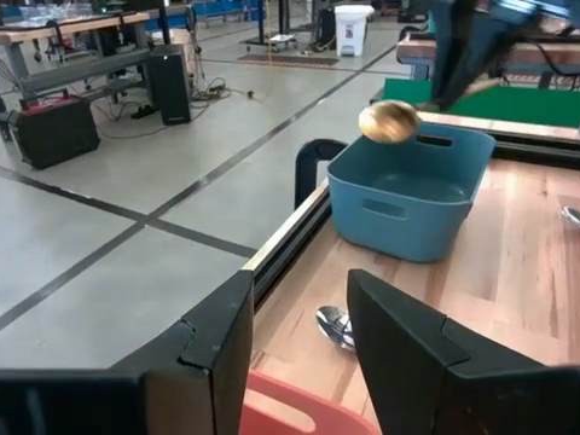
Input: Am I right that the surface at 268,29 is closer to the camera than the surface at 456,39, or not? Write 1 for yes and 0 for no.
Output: 0
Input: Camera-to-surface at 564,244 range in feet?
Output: ~1.4 feet
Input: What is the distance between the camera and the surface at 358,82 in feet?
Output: ~14.1 feet
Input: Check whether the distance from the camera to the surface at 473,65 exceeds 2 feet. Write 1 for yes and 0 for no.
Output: 0
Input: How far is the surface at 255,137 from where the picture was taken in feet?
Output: ~10.2 feet
